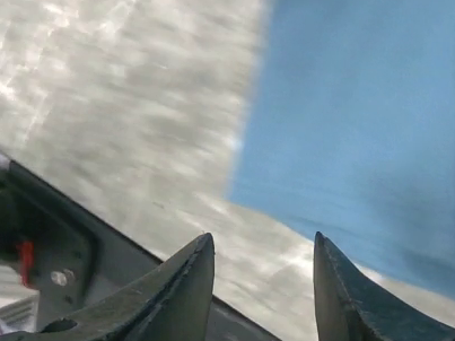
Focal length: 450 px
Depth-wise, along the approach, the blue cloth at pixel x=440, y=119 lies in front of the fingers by 3 inches.
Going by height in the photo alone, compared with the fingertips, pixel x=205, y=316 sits lower.
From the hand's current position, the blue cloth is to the right.
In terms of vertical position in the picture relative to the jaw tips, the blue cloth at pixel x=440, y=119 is further up.
